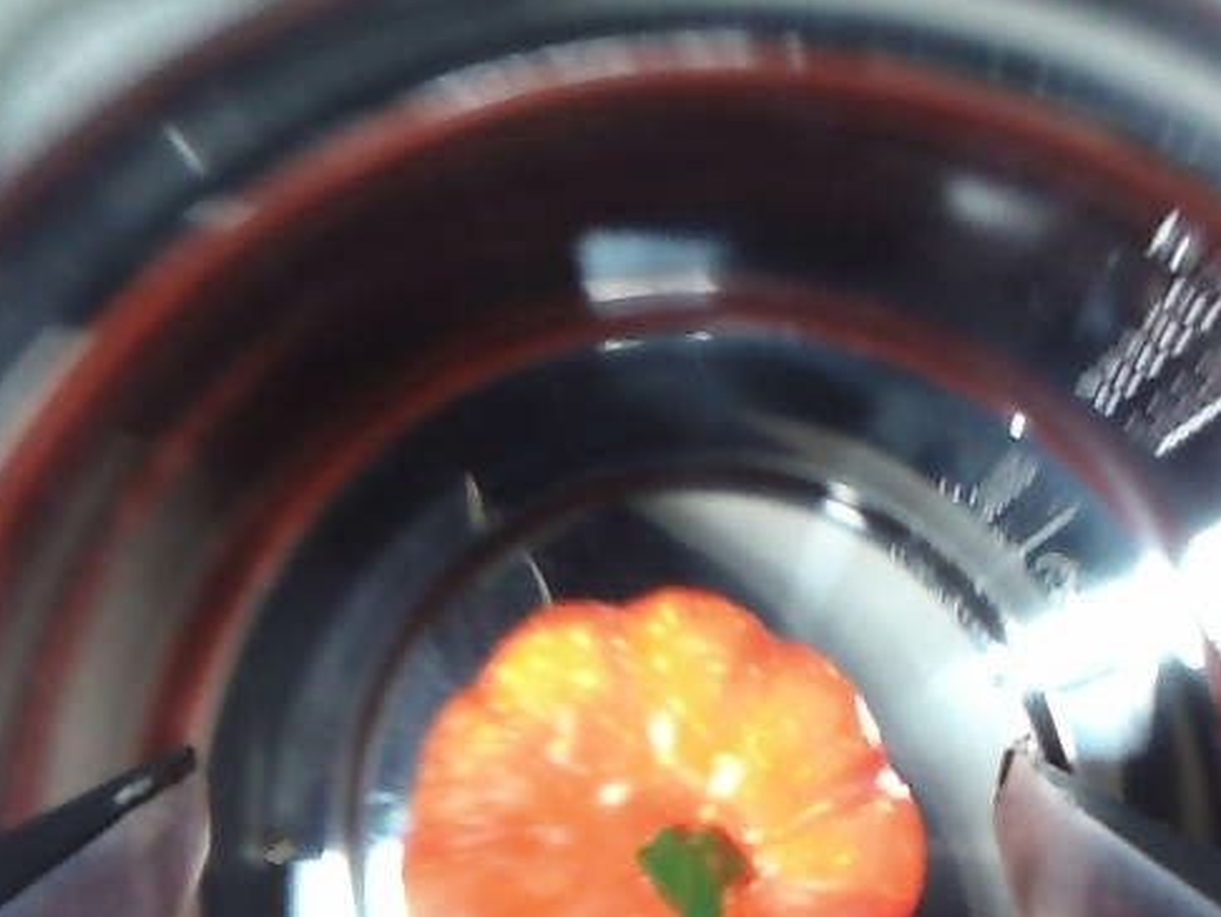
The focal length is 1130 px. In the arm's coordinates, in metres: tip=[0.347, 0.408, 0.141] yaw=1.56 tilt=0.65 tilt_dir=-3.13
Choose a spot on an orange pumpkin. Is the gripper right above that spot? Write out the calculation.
Orange pumpkin: at (564, 817)
Spot straight below the gripper: (604, 785)
Offset right in the picture ≈ -0.005 m
Offset up in the picture ≈ -0.005 m
Picture right, in the arm's axes = (cos(yaw), sin(yaw)) = (cos(1.56), sin(1.56)) = (0.011, 1.000)
Picture up, in the arm's axes = (-sin(yaw), cos(yaw)) = (-1.000, 0.011)
Move = offset right * picture right + offset up * picture up = -0.005 * (0.011, 1.000) + (-0.005) * (-1.000, 0.011) = (0.005, -0.005) m
New position = tip + move = (0.347, 0.408) + (0.005, -0.005) = (0.352, 0.403) m
Distance to move = sqrt(0.005^2 + (-0.005)^2) = 0.007 m
Lined up (within 0.02 m)? 0.007 < 0.02, so yes
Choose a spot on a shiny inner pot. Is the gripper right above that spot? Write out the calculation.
Shiny inner pot: at (611, 337)
Spot straight below the gripper: (604, 785)
Offset right in the picture ≈ -0.001 m
Offset up in the picture ≈ 0.085 m
Picture right, in the arm's axes = (cos(yaw), sin(yaw)) = (cos(1.56), sin(1.56)) = (0.011, 1.000)
Picture up, in the arm's axes = (-sin(yaw), cos(yaw)) = (-1.000, 0.011)
Move = offset right * picture right + offset up * picture up = -0.001 * (0.011, 1.000) + 0.085 * (-1.000, 0.011) = (-0.085, 0.000) m
New position = tip + move = (0.347, 0.408) + (-0.085, 0.000) = (0.262, 0.408) m
Distance to move = sqrt((-0.085)^2 + 0.000^2) = 0.085 m
Lined up (within 0.02 m)? 0.085 >= 0.02, so no
